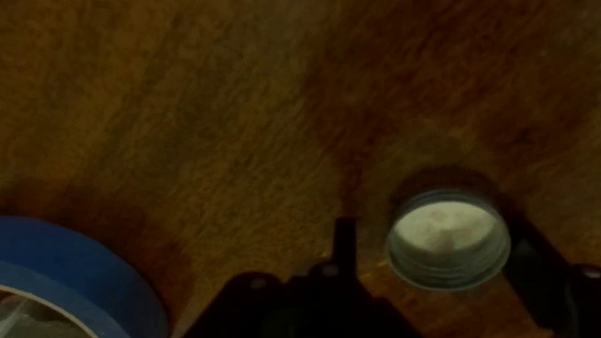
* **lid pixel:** (449, 245)
